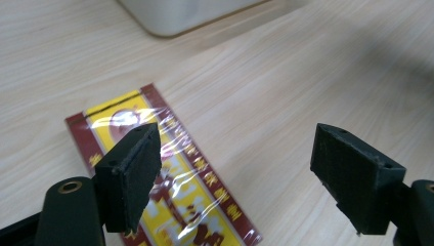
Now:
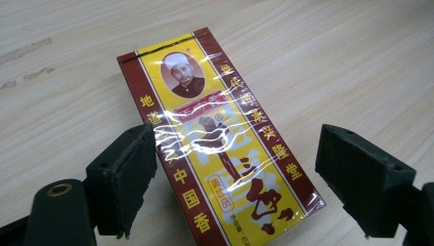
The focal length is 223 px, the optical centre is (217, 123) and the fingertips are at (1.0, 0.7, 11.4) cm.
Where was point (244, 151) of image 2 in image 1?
[190, 199]
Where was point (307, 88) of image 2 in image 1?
[247, 129]
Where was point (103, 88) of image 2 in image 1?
[51, 147]
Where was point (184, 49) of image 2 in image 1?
[132, 106]
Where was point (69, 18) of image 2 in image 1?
[12, 76]
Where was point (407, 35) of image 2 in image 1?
[325, 75]
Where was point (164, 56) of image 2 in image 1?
[112, 114]
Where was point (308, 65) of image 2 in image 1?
[246, 107]
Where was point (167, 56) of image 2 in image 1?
[115, 114]
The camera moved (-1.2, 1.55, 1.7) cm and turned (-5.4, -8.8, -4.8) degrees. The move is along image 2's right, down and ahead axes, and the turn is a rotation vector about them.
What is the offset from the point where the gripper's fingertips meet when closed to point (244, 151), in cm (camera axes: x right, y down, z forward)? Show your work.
In image 1: (190, 199)
Lens distortion: small
Corrected for the turn = (190, 199) rotated by (5.4, 8.8, 4.8) degrees = (219, 175)
Disparity in x = 219 - 244 = -25 px
Pixels from centre = 219 - 217 = 2 px
Depth = (focal length × move right - pixels from centre × move ahead) / disparity = (223 × (-1.2) - 2 × 1.7) / (-25) = (-267.6 - 3.4) / (-25) = -271 / (-25) = 10.8 cm
Right of the camera = (x - centre x) × depth / focal length = (244 - 217) × 10.8 / 223 = 1.3 cm
Down from the camera = (y - centre y) × depth / focal length = (151 - 123) × 10.8 / 223 = 1.4 cm
From the fingertips = (right, down, depth) - fingertips = (1.3, 1.4, 10.8) - (1.0, 0.7, 11.4) = (0.3, 0.7, -0.6) cm
Between the fingers? yes
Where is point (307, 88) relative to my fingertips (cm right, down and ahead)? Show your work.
In image 1: (247, 129)
Lens distortion: small
Corrected for the turn = (247, 129) rotated by (5.4, 8.8, 4.8) degrees = (283, 112)
Disparity in x = 283 - 307 = -24 px
Pixels from centre = 283 - 217 = 66 px
Depth = (focal length × move right - pixels from centre × move ahead) / disparity = (223 × (-1.2) - 66 × 1.7) / (-24) = (-267.6 - 112.2) / (-24) = -379.8 / (-24) = 15.8 cm
Right of the camera = (x - centre x) × depth / focal length = (307 - 217) × 15.8 / 223 = 6.4 cm
Down from the camera = (y - centre y) × depth / focal length = (88 - 123) × 15.8 / 223 = -2.5 cm
From the fingertips = (right, down, depth) - fingertips = (6.4, -2.5, 15.8) - (1.0, 0.7, 11.4) = (5.4, -3.2, 4.4) cm
Between the fingers? no
